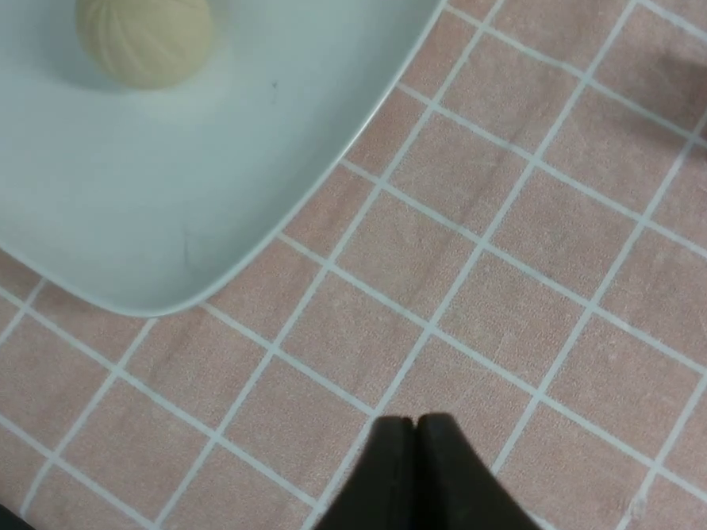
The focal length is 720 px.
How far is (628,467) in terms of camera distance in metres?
0.260

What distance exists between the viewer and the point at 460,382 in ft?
0.896

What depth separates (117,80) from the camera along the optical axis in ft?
0.995

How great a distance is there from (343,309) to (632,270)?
0.113 metres

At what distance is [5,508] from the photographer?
0.284 meters

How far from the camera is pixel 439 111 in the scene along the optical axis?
0.973 feet

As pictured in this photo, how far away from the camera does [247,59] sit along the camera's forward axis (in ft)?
1.000

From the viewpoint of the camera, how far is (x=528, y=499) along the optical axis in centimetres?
26.2

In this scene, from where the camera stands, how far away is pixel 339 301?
284 millimetres

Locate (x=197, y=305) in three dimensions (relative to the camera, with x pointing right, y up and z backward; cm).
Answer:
(-6.2, -1.6, -29.0)

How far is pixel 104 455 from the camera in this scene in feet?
0.924

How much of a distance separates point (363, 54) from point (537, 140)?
0.079m

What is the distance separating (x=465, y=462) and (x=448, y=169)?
20.8 cm

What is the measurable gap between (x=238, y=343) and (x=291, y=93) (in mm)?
104

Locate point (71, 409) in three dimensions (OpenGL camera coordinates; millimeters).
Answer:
(-110, -57, -287)

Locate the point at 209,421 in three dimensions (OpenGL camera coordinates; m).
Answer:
(-0.056, -0.061, -0.280)

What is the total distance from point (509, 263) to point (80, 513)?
7.53 inches
